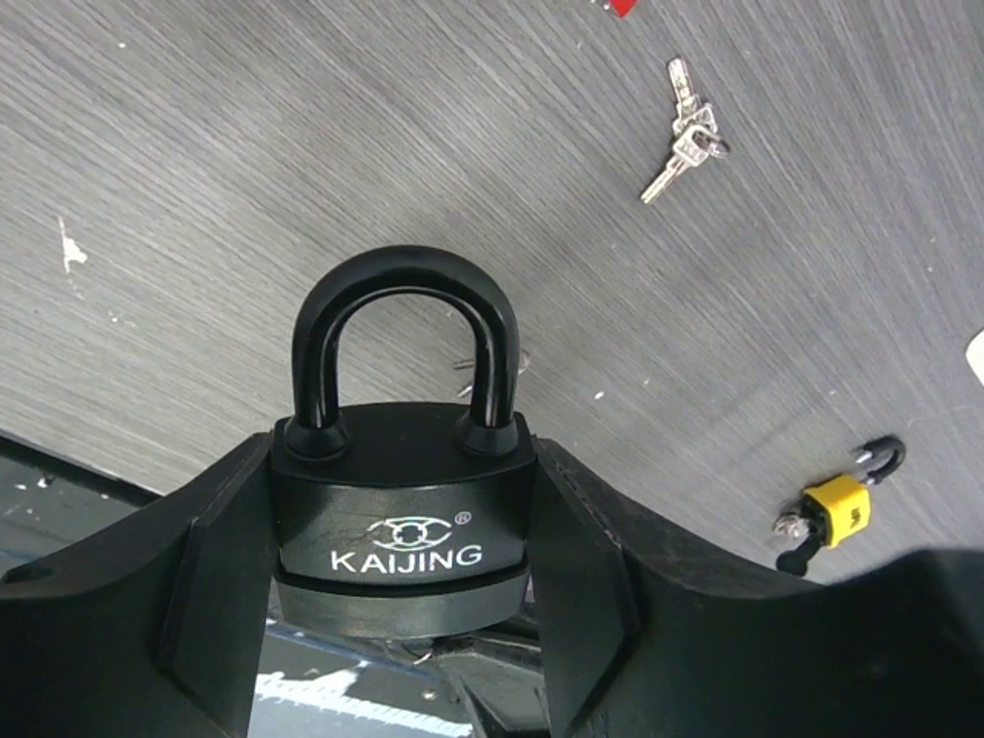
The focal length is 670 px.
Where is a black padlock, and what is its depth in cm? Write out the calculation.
Position in the image: (398, 475)
Endpoints: (274, 442), (531, 442)
Span in pixels = 531 - 274 = 257 px
Actual span ≈ 5.1 cm
Depth = focal length * actual span / span in pixels = 670 * 5.1 / 257 = 13.3 cm
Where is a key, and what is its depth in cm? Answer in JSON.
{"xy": [689, 157], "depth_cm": 29.7}
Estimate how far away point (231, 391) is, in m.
0.32
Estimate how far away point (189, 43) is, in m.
0.23
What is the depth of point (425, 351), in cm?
33.6
